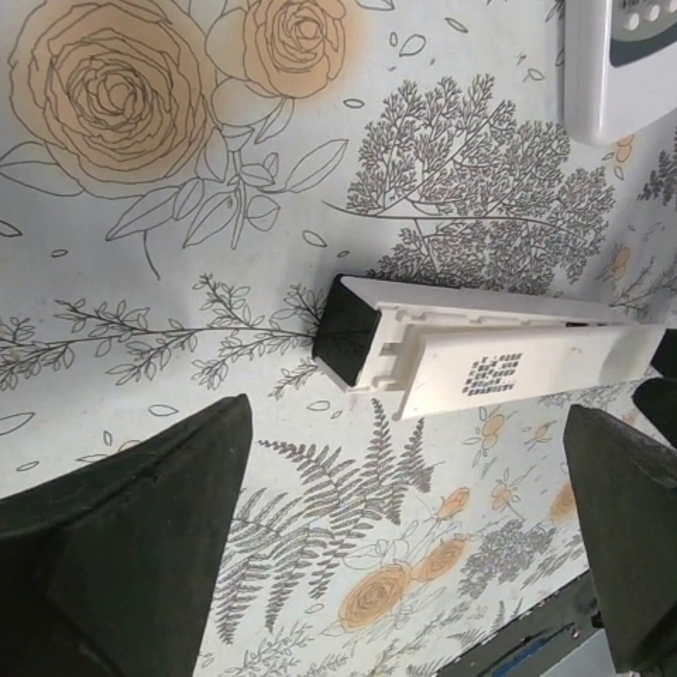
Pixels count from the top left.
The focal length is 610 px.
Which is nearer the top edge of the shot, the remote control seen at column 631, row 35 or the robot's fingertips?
The remote control seen at column 631, row 35
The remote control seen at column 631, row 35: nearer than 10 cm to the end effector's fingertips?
Nope
